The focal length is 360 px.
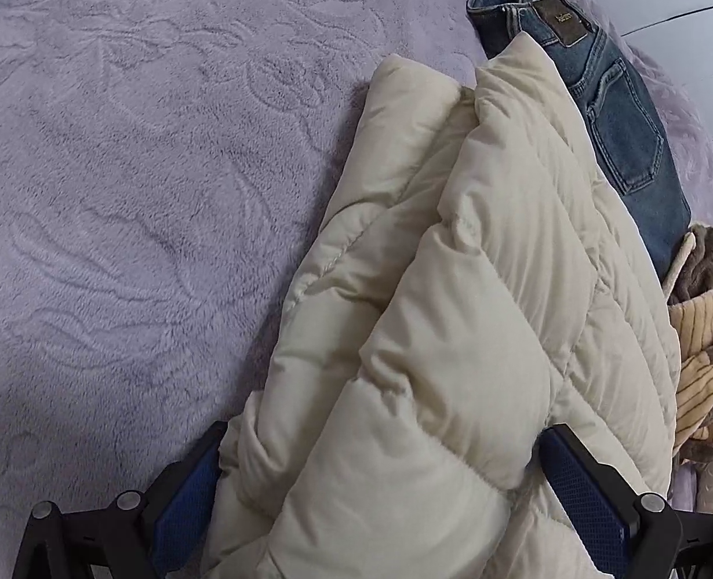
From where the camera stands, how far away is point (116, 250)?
8.5cm

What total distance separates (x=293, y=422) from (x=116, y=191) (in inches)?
3.23

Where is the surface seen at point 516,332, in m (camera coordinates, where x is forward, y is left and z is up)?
(0.080, -0.038, -0.010)

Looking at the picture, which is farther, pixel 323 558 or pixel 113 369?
pixel 113 369

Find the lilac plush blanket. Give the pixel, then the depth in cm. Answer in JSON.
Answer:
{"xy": [125, 216], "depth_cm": 8.7}

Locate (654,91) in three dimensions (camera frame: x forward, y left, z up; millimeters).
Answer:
(441, -567, 417)

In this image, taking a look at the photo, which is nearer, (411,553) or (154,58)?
(411,553)

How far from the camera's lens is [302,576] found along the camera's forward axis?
56 millimetres

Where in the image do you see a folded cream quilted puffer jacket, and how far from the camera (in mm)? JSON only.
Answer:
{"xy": [473, 332], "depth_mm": 73}

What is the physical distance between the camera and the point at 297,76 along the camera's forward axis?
0.12m

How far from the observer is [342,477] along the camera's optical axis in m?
0.06

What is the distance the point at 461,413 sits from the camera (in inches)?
2.74

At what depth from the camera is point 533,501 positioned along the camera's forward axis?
8.3cm

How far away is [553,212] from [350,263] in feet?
0.20

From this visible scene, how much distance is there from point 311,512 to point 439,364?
0.04m

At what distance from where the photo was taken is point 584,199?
0.11 meters

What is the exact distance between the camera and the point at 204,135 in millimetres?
101

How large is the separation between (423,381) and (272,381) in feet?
0.12

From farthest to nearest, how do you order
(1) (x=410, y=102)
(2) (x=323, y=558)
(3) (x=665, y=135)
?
(3) (x=665, y=135), (1) (x=410, y=102), (2) (x=323, y=558)
